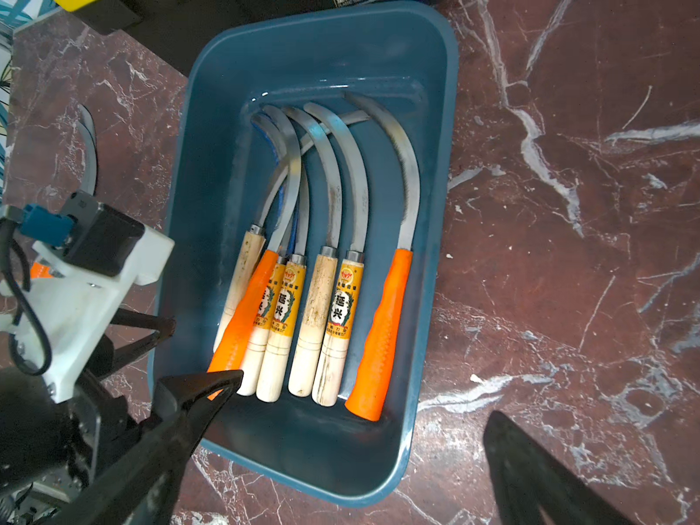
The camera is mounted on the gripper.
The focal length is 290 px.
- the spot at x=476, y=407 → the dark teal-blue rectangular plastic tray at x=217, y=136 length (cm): 35.4
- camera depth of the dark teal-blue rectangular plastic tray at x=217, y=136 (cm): 31.1
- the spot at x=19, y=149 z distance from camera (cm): 47.9
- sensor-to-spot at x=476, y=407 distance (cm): 26.2
